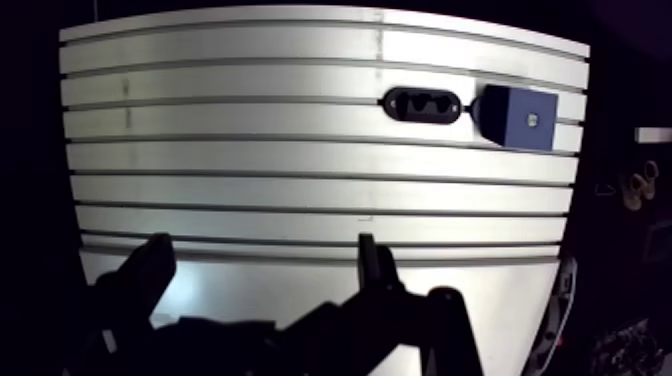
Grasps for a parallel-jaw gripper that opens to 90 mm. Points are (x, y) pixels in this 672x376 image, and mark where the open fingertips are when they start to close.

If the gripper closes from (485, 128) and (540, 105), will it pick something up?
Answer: No

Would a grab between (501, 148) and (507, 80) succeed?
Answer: Yes

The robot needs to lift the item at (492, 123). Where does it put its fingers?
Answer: [[510, 150], [516, 82]]

